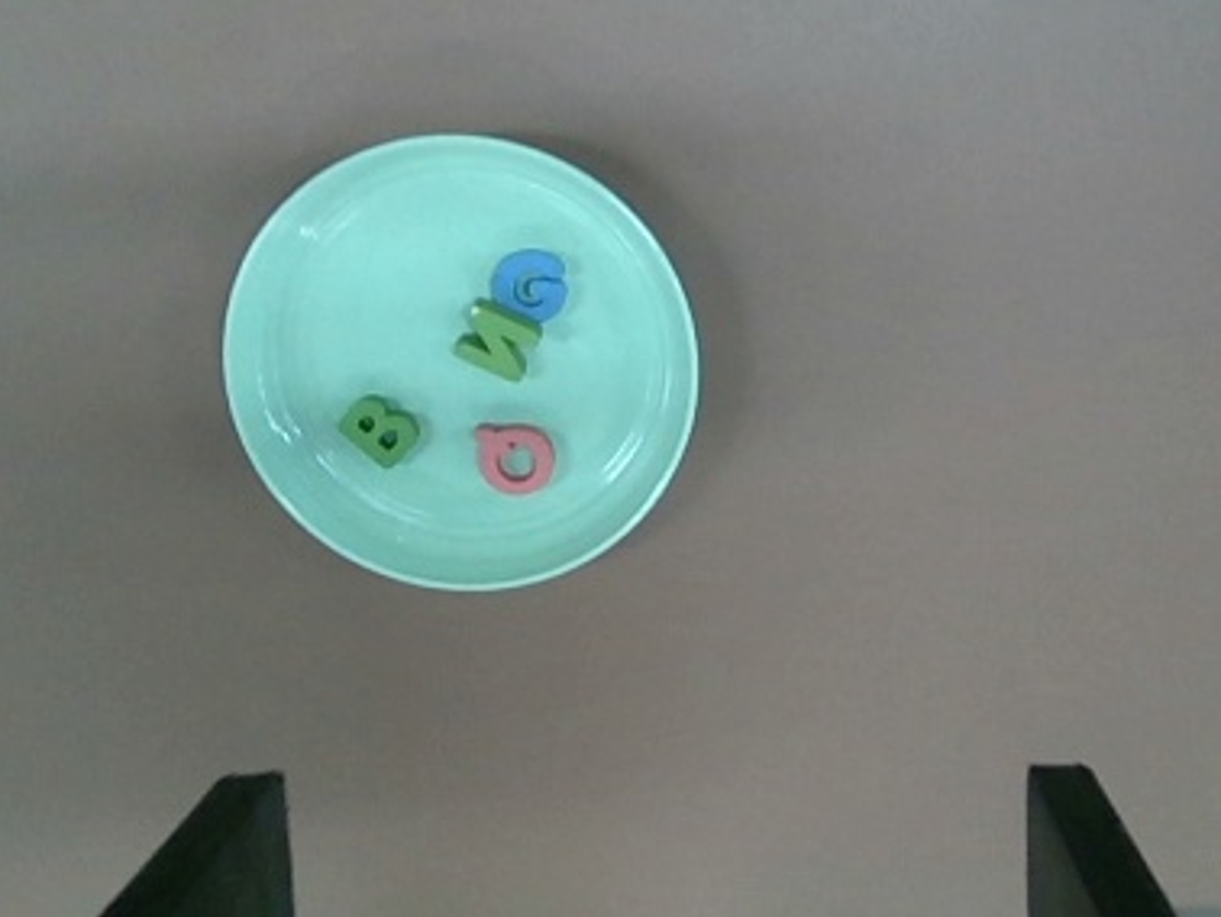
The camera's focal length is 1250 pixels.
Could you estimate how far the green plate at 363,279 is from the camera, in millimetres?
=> 537 mm
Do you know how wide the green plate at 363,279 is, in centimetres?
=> 19.8 cm
